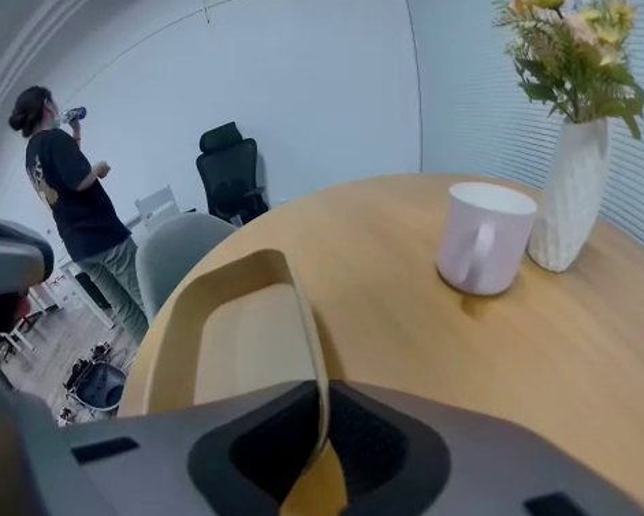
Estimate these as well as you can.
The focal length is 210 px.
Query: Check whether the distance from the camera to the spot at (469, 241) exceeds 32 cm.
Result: No
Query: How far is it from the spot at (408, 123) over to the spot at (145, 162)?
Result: 225 cm
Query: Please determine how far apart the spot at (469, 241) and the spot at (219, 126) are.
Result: 186 cm
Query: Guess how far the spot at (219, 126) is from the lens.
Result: 141 cm
